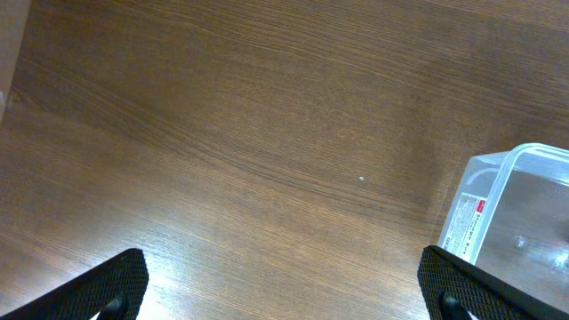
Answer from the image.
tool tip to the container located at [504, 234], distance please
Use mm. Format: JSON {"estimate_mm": 361}
